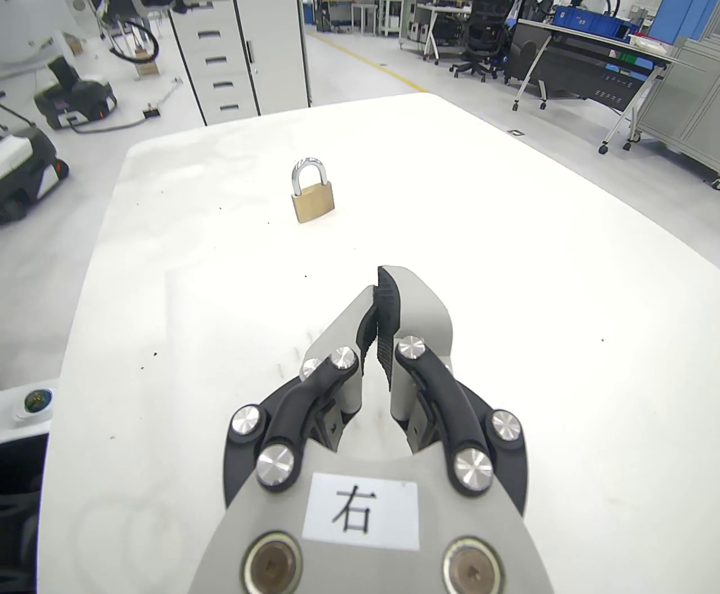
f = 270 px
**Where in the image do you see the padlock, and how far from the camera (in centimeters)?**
(313, 197), 28.1 centimeters

